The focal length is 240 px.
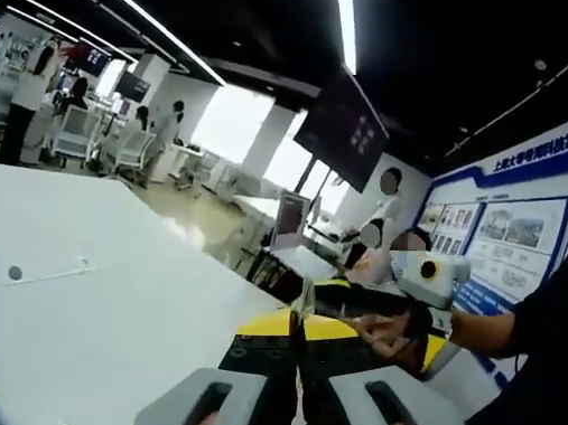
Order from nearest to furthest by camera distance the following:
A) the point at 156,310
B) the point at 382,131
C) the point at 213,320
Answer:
the point at 156,310, the point at 213,320, the point at 382,131

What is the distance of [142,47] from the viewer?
14.760 feet

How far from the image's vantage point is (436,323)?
190 millimetres

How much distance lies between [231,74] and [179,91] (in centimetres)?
173.2

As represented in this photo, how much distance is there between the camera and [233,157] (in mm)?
5078

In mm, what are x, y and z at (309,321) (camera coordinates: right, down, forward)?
(10, 45, 89)

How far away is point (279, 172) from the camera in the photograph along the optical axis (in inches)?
192.74

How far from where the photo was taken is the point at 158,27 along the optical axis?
106.17 inches

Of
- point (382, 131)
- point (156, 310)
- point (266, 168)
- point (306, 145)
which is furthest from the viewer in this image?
point (266, 168)

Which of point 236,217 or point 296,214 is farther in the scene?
point 236,217

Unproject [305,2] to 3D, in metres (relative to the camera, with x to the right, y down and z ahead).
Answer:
(0.191, -2.222, 1.778)

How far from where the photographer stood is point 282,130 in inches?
193.88

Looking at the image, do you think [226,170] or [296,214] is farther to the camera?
[226,170]

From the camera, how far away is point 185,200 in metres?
3.830

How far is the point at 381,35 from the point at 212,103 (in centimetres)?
453.3

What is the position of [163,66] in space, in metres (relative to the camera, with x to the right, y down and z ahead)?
(-3.393, -3.929, 4.983)

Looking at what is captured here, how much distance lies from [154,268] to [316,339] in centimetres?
65.0

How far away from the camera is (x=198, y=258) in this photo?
789mm

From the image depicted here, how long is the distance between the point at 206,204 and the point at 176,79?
13.256 ft

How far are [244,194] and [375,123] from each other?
409.5cm

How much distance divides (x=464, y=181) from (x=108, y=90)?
26.461ft

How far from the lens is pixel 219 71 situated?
459.3cm

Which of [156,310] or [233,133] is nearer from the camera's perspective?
[156,310]
